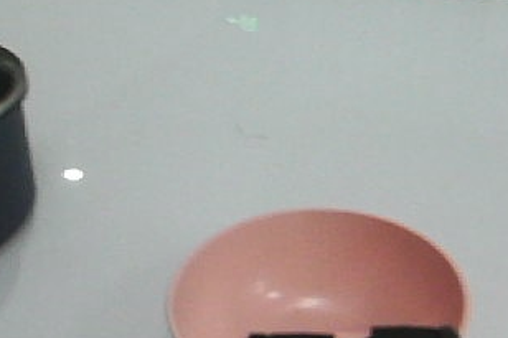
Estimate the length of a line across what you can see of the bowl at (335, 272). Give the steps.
True size ≈ 13.1 cm
Opposite edges: (168, 318), (461, 279)
Size in pixels = √((461 - 168)² + (318 - 279)²) = 296 px
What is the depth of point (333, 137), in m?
0.608
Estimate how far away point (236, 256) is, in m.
0.398
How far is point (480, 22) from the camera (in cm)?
82.8
